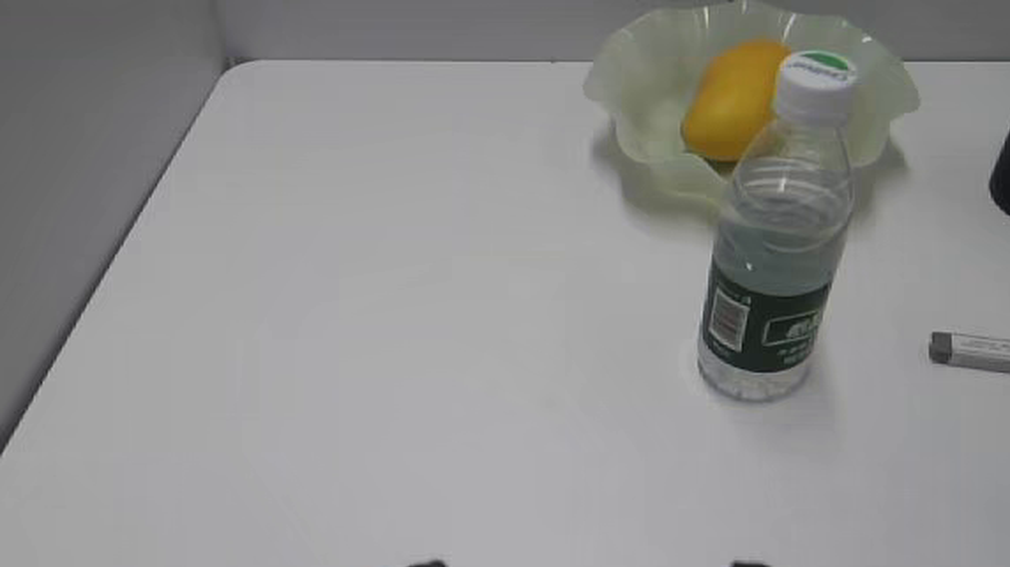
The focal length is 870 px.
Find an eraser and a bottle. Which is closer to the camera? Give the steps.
Eraser: at (950, 348), depth ≈ 46.2 cm
Bottle: at (786, 211), depth ≈ 37.1 cm
Compare the depths: 37.1 < 46.2
Answer: bottle
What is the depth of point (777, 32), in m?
0.62
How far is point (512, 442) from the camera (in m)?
0.44
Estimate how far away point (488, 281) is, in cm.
51.8
